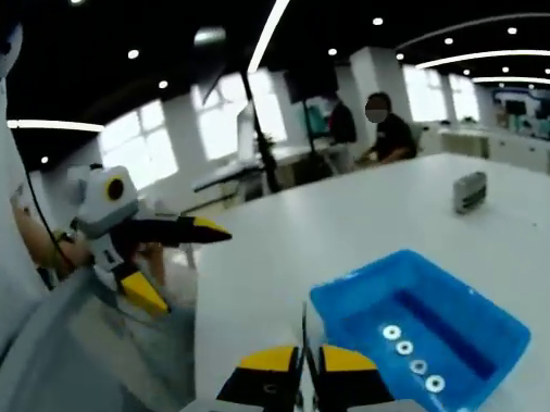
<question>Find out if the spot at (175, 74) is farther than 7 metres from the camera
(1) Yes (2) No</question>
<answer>2</answer>
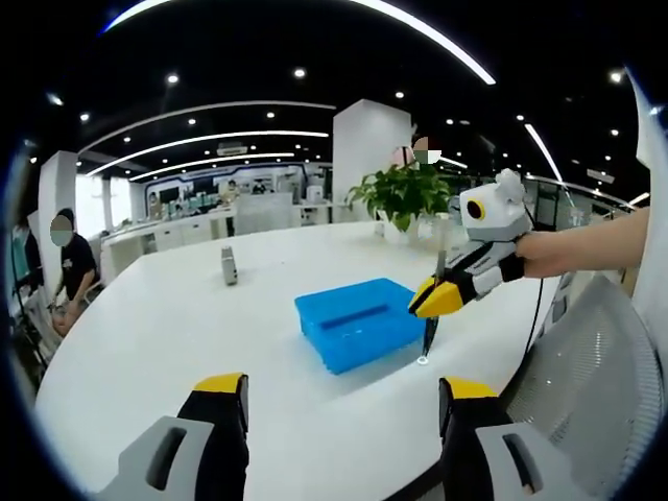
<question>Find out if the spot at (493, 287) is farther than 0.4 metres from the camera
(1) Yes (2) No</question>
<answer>2</answer>
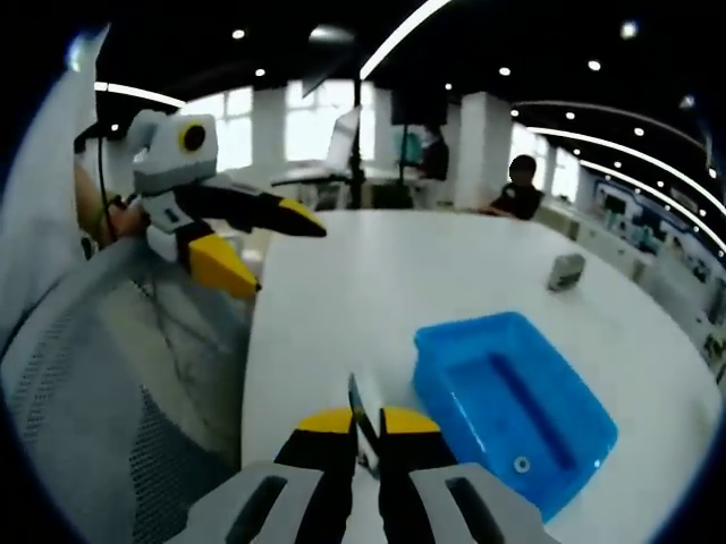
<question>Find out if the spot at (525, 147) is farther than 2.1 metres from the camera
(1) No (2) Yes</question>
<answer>2</answer>
